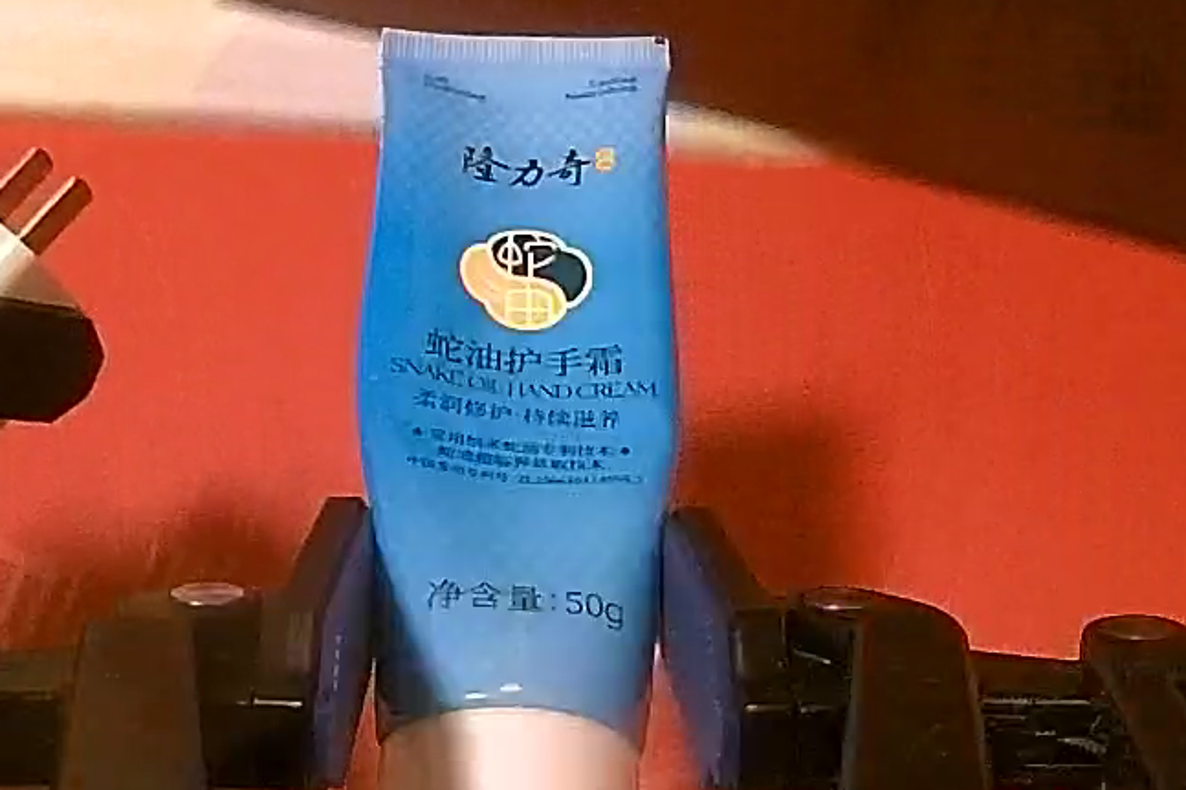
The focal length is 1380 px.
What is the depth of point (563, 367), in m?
0.152
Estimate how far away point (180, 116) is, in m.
0.387
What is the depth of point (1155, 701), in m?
0.077
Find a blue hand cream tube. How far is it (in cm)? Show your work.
Pixel: (517, 312)
Edges: (363, 471), (669, 478)
Apparent span = √((669 − 363)² + (478 − 471)²) = 306 px
Physical span ≈ 3.2 cm
Depth = focal length × physical span ÷ apparent span = 1380 × 3.2 ÷ 306 = 14.4 cm
